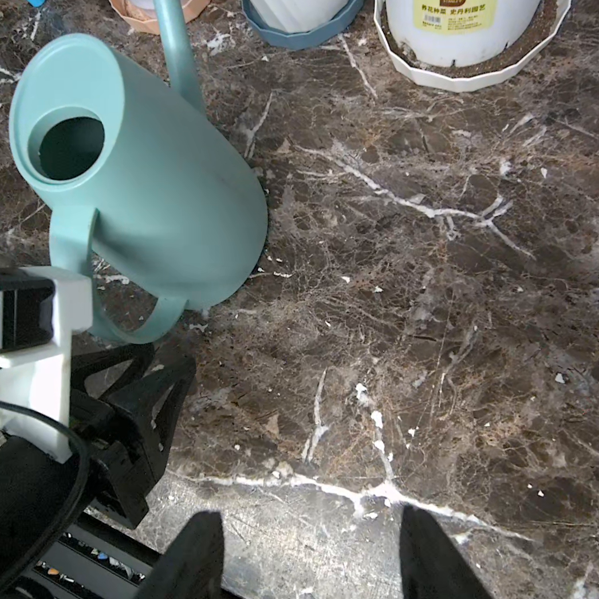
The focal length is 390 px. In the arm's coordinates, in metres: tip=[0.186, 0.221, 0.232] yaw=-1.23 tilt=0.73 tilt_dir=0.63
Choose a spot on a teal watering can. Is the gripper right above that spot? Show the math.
Teal watering can: pixel (148, 189)
Spot straight below the gripper: (375, 441)
Error right in the picture ~ -0.120 m
Error up in the picture ~ 0.142 m
Picture right, in the arm's axes = (cos(yaw), sin(yaw)) = (cos(-1.23), sin(-1.23)) = (0.334, -0.942)
Picture up, in the arm's axes = (-sin(yaw), cos(yaw)) = (0.942, 0.334)
Move = error right * picture right + error up * picture up = -0.120 * (0.334, -0.942) + 0.142 * (0.942, 0.334) = (0.094, 0.160) m
Goal = tip + move = (0.186, 0.221) + (0.094, 0.160) = (0.280, 0.381) m
Length of the move = sqrt(0.094**2 + 0.160**2) = 0.186 m
Lined up (within 0.02 m)? 0.186 >= 0.02, so no
